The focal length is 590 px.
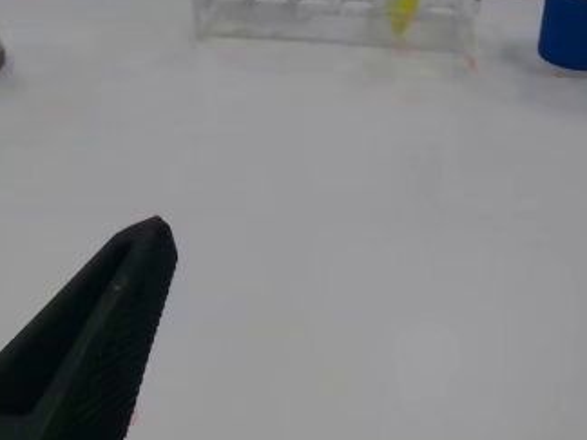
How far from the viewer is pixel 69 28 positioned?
0.549 m

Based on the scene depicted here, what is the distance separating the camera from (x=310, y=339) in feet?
0.901

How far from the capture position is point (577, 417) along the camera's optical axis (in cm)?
23.7

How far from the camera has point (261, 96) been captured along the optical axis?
17.99 inches

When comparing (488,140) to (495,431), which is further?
(488,140)

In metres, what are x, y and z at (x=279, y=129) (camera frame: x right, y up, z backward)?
(-0.008, 0.062, -0.420)

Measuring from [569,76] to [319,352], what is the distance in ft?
1.179

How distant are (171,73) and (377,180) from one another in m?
0.206

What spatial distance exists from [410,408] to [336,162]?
18.9 cm

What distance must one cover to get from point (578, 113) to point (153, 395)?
0.369 metres

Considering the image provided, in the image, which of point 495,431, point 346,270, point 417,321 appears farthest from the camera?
point 346,270

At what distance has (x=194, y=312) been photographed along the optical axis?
0.951ft

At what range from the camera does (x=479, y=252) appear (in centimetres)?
32.0

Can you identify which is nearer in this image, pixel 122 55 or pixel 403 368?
pixel 403 368

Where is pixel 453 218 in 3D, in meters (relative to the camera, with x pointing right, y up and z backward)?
(0.096, 0.001, -0.343)

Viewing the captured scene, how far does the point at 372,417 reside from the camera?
0.241m

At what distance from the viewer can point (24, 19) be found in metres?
0.565

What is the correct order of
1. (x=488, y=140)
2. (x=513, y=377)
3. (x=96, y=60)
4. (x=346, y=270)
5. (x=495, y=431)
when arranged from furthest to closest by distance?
(x=96, y=60), (x=488, y=140), (x=346, y=270), (x=513, y=377), (x=495, y=431)

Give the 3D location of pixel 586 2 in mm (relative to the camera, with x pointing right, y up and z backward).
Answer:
(225, 167, -442)

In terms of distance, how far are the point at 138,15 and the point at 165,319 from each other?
37.7 cm

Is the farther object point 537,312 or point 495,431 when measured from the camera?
point 537,312

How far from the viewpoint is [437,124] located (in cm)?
42.6

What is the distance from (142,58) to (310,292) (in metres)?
0.294
